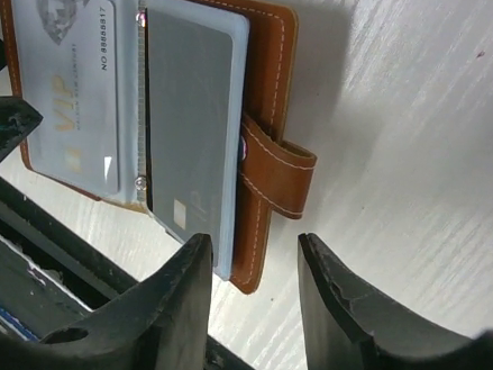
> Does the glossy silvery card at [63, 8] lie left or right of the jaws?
Left, that's it.
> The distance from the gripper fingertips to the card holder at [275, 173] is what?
The gap is 2.2 cm.
